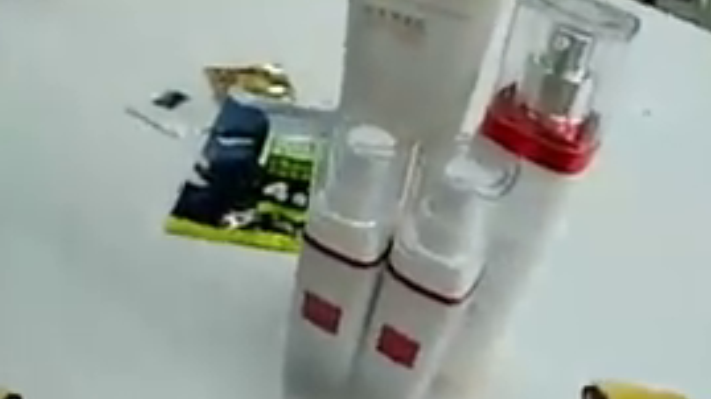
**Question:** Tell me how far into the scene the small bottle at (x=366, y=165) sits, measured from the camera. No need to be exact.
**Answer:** 164mm.

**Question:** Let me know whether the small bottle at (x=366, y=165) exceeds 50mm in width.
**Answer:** No.

